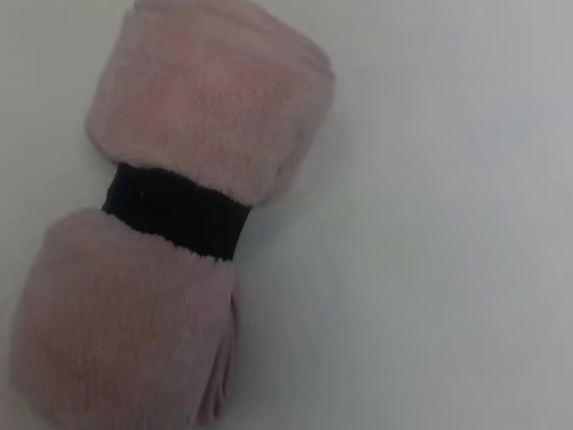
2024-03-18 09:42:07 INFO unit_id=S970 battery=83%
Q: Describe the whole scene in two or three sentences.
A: A soft, fuzzy pink bundle of cloth, cinched around its middle by a black band, lies on a plain pale surface. The rest of the surface in view is empty, and the picture is slightly blurry.
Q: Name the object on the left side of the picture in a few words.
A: a rolled pink towel
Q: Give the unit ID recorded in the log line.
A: S970
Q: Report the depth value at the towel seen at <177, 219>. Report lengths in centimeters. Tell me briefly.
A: 30.2 cm or so.
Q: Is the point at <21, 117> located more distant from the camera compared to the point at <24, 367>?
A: yes
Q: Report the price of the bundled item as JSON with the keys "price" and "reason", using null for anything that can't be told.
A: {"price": null, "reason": "The photo shows no price tag or label, so the price can't be told."}
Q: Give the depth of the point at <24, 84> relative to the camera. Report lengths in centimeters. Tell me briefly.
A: Estimated at 39.3 cm.
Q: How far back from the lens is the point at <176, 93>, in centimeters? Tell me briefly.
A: Close to 29.2 cm.
